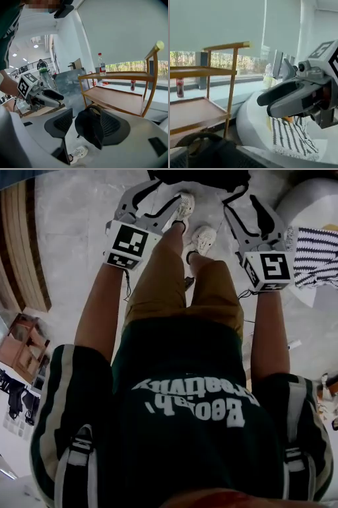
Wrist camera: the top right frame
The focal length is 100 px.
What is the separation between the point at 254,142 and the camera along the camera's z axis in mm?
766

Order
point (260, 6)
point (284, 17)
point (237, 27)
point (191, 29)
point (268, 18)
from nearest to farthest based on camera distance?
point (191, 29)
point (237, 27)
point (260, 6)
point (268, 18)
point (284, 17)

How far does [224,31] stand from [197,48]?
0.348 m

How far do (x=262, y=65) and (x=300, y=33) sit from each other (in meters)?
1.839

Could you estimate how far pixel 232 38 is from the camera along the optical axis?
1.068 meters

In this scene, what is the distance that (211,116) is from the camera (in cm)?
47.9

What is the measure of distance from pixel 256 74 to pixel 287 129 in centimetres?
121.7

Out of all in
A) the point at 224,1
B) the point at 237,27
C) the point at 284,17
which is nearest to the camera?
the point at 224,1

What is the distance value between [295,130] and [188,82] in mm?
1211

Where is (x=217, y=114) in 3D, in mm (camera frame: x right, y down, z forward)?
(-185, 161, 512)

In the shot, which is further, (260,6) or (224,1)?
(260,6)

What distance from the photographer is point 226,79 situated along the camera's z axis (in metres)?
1.323

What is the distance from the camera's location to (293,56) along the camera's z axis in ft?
9.623

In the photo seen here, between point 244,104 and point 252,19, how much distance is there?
41.01 inches

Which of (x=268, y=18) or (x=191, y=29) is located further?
(x=268, y=18)

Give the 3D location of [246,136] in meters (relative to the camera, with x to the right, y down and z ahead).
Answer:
(-0.040, 0.437, 0.819)

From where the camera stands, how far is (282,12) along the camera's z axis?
1896 mm

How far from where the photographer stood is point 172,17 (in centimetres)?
54.5

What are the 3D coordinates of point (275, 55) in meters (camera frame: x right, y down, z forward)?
(0.493, -0.625, 2.398)

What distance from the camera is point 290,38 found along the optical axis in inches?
95.42

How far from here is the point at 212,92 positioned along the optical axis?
3.213 feet

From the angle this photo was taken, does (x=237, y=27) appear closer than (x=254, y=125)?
No

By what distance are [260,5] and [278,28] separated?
0.601 meters
